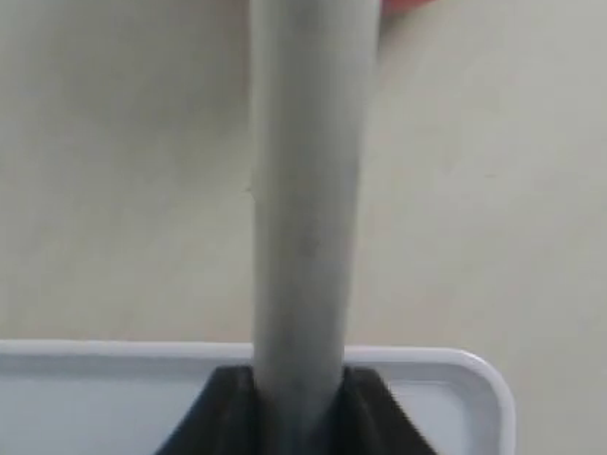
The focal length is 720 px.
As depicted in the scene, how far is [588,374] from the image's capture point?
32.2 centimetres

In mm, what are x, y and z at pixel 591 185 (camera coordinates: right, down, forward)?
(126, -18, 318)

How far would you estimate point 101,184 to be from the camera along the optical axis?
1.025 ft

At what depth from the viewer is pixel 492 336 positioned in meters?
0.320

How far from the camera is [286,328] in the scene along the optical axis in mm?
102

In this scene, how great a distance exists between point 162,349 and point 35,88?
0.125 metres

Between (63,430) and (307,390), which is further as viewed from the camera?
(63,430)

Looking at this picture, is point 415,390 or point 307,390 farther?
point 415,390

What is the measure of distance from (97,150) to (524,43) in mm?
191

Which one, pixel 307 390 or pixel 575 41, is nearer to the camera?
pixel 307 390

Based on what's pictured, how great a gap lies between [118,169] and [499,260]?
0.563ft

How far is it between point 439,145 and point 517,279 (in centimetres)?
6.9

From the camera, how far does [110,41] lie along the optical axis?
0.310 m

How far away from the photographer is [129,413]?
12.48 inches

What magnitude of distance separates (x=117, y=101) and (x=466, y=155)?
154mm

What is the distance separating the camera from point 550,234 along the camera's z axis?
318 millimetres

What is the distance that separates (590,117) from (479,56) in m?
0.055

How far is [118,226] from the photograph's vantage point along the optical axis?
314 mm

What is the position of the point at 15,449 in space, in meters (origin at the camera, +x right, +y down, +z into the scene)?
(-0.126, 0.098, 0.316)

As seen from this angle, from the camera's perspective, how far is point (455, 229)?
317 millimetres

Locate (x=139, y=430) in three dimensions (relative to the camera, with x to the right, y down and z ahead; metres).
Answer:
(-0.073, 0.090, 0.317)
